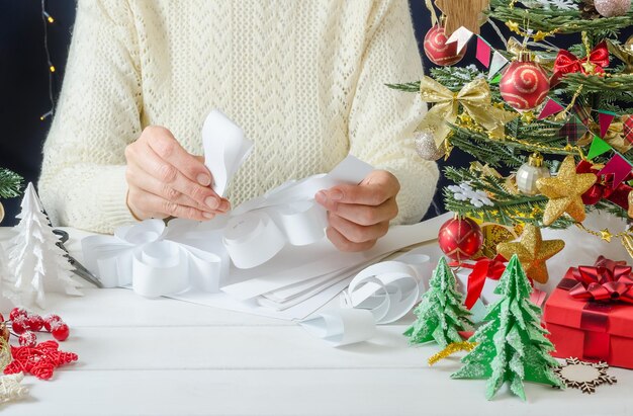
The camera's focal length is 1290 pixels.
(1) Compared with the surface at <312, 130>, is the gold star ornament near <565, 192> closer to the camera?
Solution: yes
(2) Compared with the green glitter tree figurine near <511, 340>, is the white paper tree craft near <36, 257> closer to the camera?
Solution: no
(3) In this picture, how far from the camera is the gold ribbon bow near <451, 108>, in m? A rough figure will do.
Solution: 1.37
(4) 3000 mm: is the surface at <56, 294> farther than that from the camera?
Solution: no
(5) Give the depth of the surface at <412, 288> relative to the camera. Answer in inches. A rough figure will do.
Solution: 58
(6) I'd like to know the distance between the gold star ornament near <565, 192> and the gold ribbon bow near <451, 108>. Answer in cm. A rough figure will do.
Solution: 15
